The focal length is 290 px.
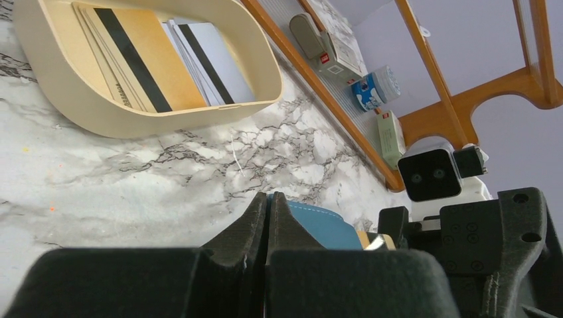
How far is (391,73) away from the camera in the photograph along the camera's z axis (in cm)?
52.8

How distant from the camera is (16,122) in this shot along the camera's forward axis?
0.462ft

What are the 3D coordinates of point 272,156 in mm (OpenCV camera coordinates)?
(-12, -6, 303)

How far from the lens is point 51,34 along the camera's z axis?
0.411ft

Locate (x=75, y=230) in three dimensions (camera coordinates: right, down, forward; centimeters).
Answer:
(-10.7, 3.5, 14.5)

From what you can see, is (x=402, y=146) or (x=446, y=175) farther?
(x=402, y=146)

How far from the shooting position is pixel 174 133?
0.21 metres

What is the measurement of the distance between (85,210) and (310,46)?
349 millimetres

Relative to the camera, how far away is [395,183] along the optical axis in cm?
55.7

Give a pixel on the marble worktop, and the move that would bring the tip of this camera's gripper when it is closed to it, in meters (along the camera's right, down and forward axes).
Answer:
(133, 172), offset (-0.087, -0.012, 0.030)

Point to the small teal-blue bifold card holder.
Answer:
(323,224)

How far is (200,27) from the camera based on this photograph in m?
0.26

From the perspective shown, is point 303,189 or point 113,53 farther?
point 303,189

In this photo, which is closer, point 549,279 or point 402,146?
point 549,279

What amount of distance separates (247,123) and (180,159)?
94 mm

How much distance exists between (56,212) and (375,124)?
1.804 ft

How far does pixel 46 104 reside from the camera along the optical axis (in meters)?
0.15

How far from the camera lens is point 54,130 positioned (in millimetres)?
153

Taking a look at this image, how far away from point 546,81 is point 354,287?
60.6 centimetres
